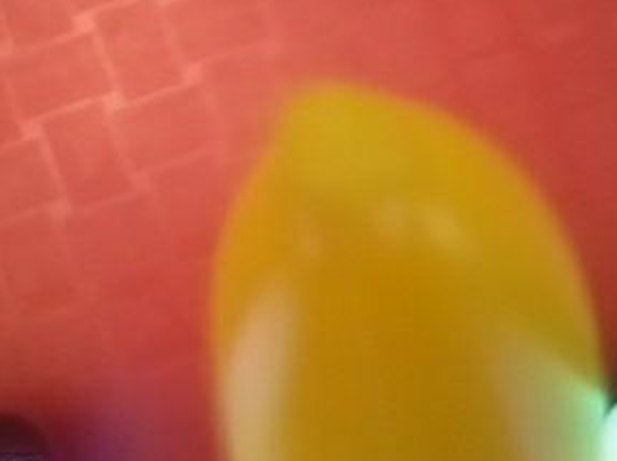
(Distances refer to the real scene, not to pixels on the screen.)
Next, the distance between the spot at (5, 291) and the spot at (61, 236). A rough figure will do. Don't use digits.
One centimetre.
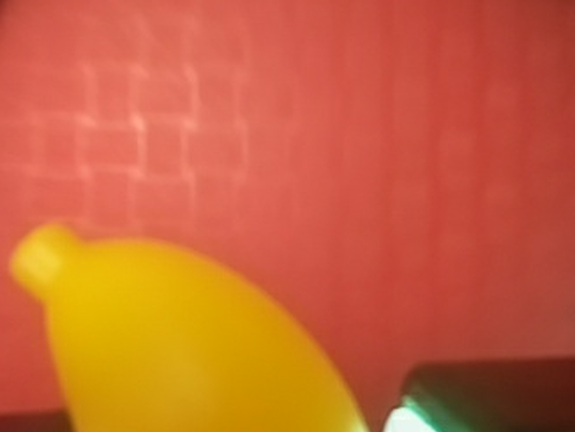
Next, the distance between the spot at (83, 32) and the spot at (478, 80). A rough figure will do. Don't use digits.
Seven centimetres.
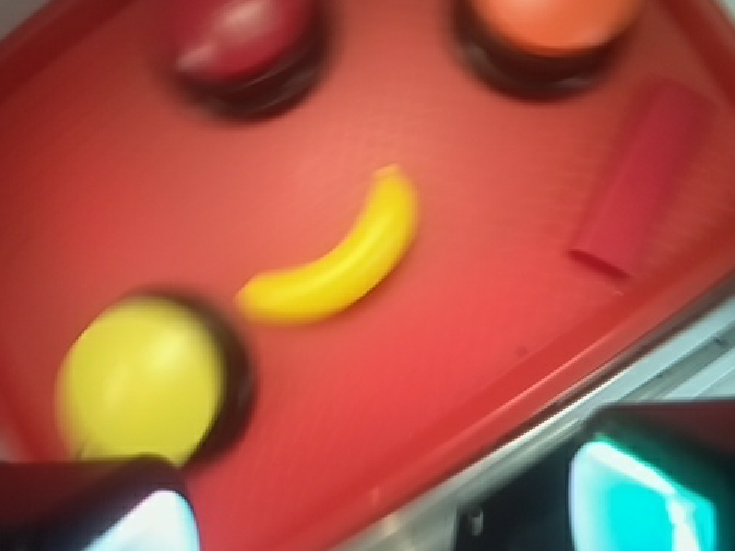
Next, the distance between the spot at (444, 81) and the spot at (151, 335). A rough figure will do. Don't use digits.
Eighteen centimetres.
